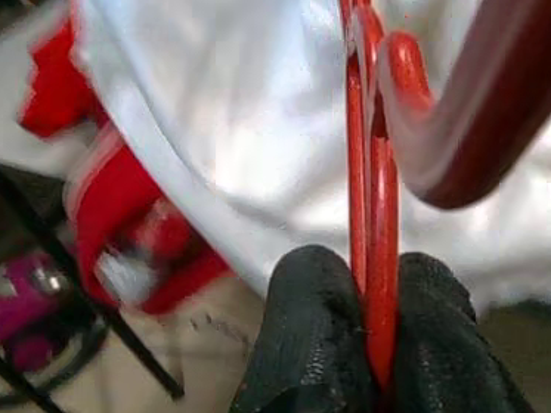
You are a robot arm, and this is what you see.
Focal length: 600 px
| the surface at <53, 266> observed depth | 120 cm. |
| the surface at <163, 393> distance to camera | 105 cm. |
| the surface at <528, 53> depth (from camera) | 5 cm. |
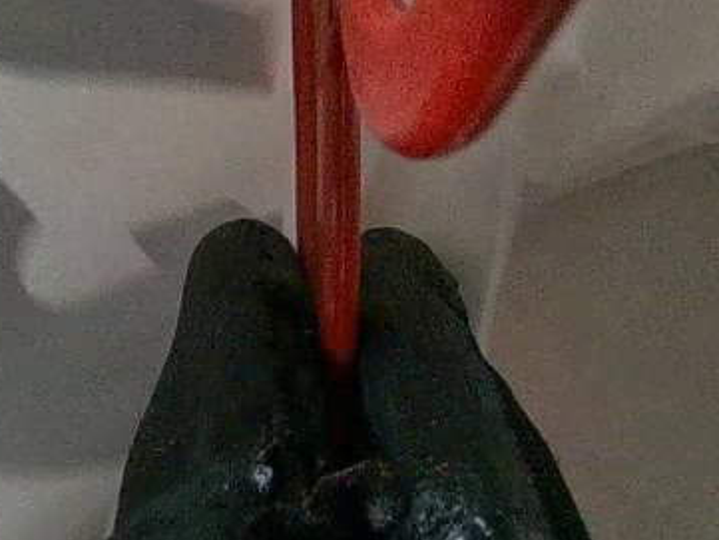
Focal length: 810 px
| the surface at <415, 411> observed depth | 7 cm. |
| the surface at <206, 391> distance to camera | 7 cm. |
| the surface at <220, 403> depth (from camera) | 6 cm. |
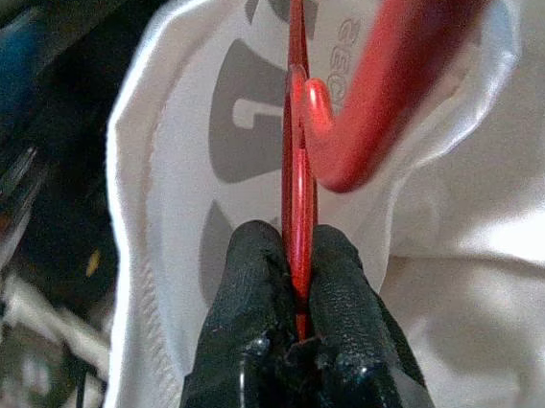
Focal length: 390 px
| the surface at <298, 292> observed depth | 7 cm. |
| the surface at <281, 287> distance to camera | 7 cm. |
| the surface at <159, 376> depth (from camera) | 8 cm. |
